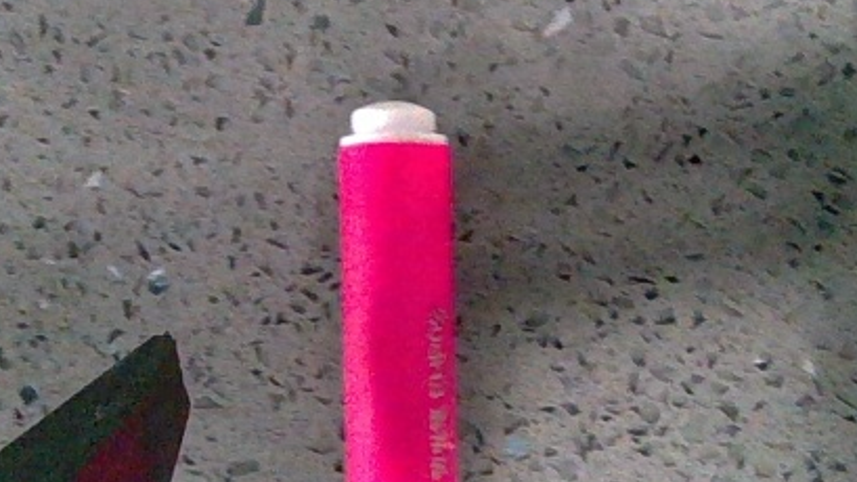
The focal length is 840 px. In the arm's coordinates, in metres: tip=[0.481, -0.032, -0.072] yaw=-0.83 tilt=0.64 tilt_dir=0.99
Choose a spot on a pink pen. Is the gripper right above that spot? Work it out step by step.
Pink pen: pixel (403, 459)
Going straight down, the gripper lands at: (520, 348)
Offset right in the image ≈ -0.014 m
Offset up in the image ≈ -0.014 m
Image right, in the arm's axes = (cos(yaw), sin(yaw)) = (cos(-0.83), sin(-0.83)) = (0.675, -0.738)
Image up, in the arm's axes = (-sin(yaw), cos(yaw)) = (0.738, 0.675)
Move = offset right * image right + offset up * image up = -0.014 * (0.675, -0.738) + (-0.014) * (0.738, 0.675) = (-0.020, 0.001) m
New position = tip + move = (0.481, -0.032) + (-0.020, 0.001) = (0.461, -0.031) m
Distance to move = sqrt((-0.020)^2 + 0.001^2) = 0.02002 m
Lined up (within 0.02 m)? 0.02002 >= 0.02, so no
